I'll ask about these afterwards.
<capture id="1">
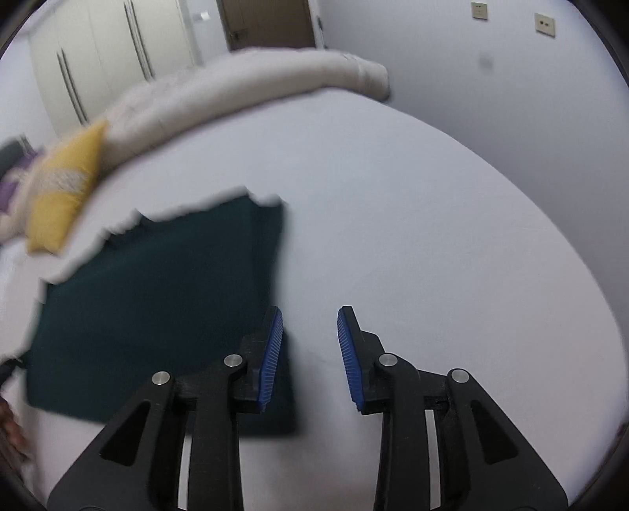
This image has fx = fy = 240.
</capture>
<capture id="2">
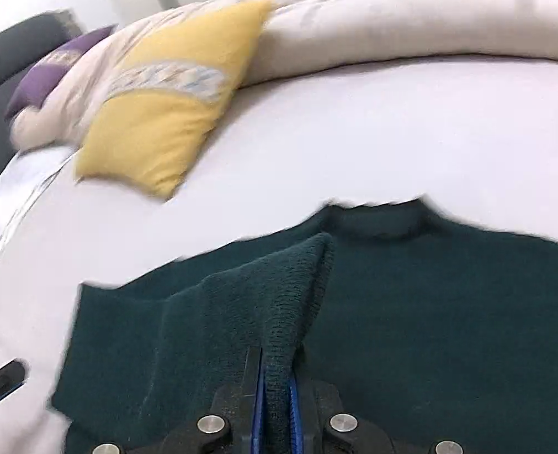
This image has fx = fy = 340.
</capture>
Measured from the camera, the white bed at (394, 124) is 0.44 m away.
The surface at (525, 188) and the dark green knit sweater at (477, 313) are 0.15 m apart.
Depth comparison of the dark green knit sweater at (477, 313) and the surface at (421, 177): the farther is the surface at (421, 177).
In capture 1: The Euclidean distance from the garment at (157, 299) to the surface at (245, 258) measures 0.11 m.
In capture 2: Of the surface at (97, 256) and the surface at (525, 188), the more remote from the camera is the surface at (97, 256).
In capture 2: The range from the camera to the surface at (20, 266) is 0.67 m.
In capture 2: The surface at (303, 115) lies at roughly 0.57 m from the camera.
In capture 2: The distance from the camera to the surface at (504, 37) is 0.43 m.
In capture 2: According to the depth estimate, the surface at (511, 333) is 0.19 m from the camera.
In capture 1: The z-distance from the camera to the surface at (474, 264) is 0.20 m.
